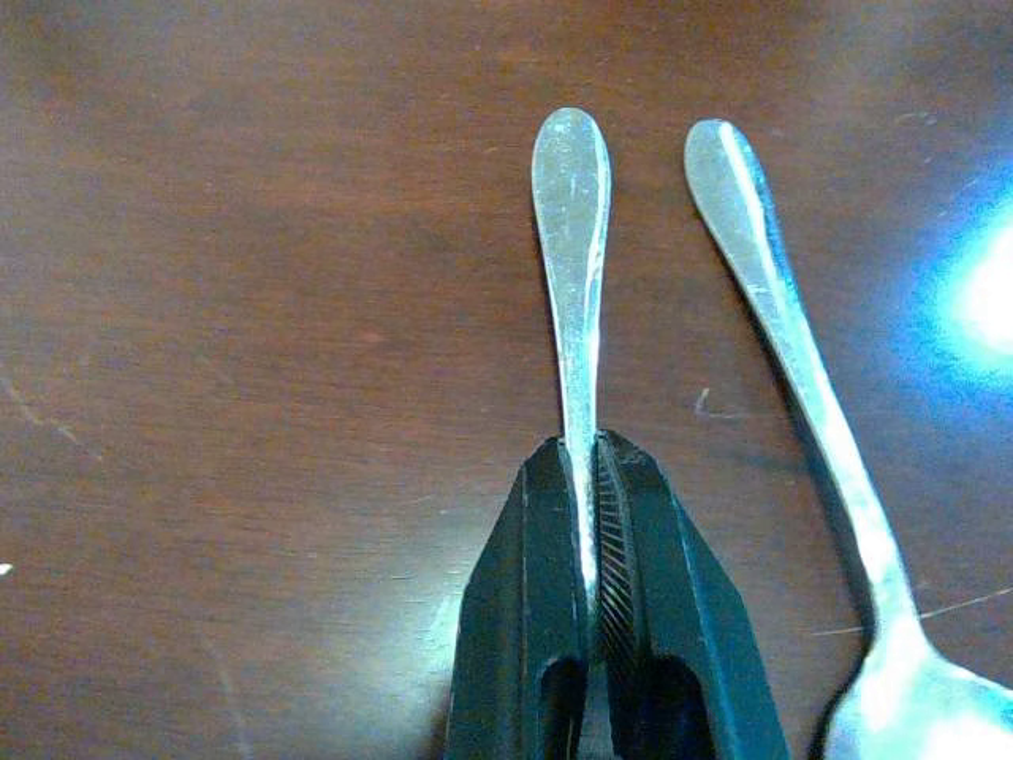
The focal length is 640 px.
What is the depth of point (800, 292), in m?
0.124
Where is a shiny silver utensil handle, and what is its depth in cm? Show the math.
Position in the image: (725, 178)
Opposite edges: (701, 123), (913, 619)
Apparent size = sqrt((913 - 701)^2 + (619 - 123)^2) = 539 px
Real size ≈ 9.9 cm
Depth = focal length * real size / apparent size = 640 * 9.9 / 539 = 11.8 cm
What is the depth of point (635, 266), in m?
0.124
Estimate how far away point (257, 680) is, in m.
0.097
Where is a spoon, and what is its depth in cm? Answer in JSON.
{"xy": [912, 705], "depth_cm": 9.1}
